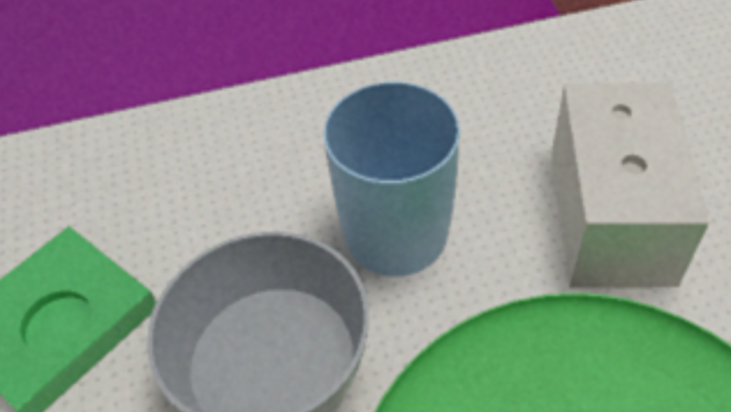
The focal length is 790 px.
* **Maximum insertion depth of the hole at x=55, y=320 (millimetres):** 8 millimetres
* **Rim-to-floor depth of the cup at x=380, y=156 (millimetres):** 96 millimetres
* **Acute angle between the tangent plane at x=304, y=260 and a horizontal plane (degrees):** 79 deg
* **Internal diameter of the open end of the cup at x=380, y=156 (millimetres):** 74 millimetres
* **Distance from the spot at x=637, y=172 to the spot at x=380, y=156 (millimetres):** 162 millimetres
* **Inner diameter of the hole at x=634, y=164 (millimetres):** 15 millimetres
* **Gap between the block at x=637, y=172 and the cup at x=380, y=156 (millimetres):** 71 millimetres
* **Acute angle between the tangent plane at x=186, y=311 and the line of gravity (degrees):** 12 deg
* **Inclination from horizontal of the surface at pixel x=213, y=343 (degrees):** 1 deg
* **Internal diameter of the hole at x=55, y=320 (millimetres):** 40 millimetres
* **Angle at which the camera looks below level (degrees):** 53 deg
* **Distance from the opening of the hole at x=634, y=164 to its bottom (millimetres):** 8 millimetres
